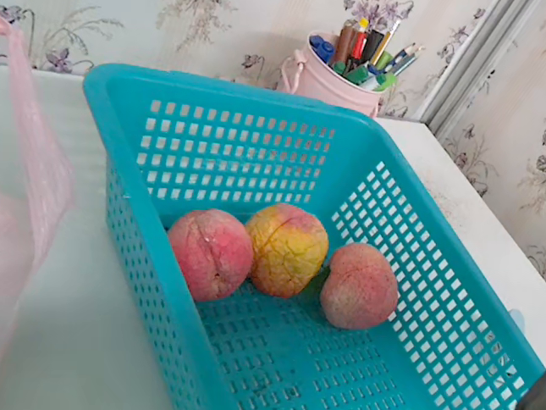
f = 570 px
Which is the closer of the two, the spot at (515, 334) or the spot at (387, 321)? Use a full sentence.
Comparing how far the spot at (515, 334) and the spot at (387, 321) are from the camera, the nearer is the spot at (515, 334).
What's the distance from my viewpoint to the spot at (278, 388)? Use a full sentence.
In camera coordinates, the spot at (278, 388) has a depth of 43.7 cm.
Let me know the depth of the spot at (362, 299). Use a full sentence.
The spot at (362, 299) is at a depth of 47.0 cm.
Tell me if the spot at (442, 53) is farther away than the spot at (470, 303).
yes
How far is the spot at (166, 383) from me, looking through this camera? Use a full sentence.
Measured from the camera, the spot at (166, 383) is 40.0 cm away.
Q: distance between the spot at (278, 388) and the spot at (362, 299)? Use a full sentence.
The 3D distance between the spot at (278, 388) and the spot at (362, 299) comes to 9.1 cm.
